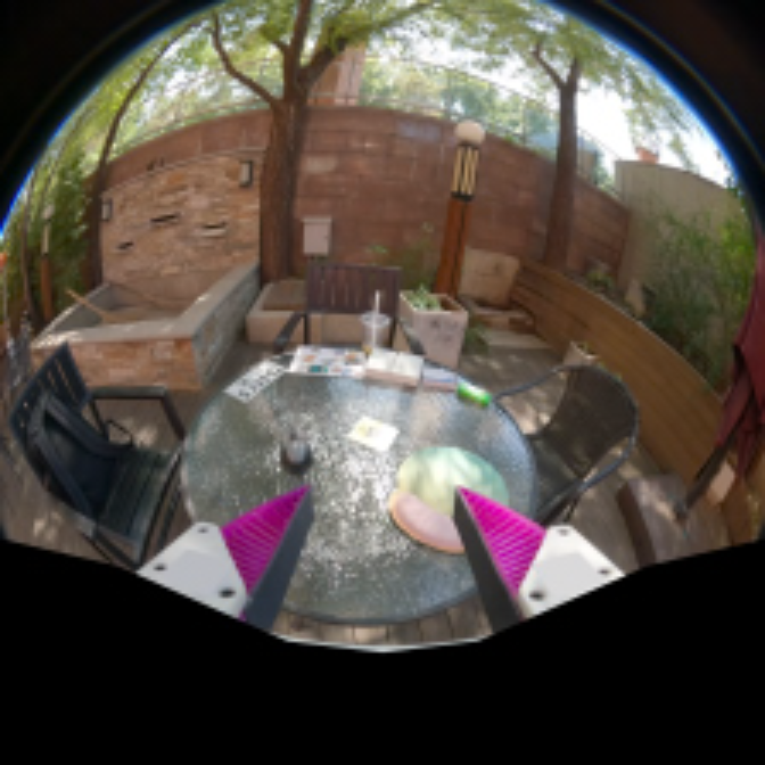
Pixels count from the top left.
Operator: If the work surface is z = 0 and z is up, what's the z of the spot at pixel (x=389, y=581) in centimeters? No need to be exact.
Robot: It's 0 centimeters up.
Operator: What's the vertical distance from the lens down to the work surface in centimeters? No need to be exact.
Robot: The camera is at 46 centimeters.
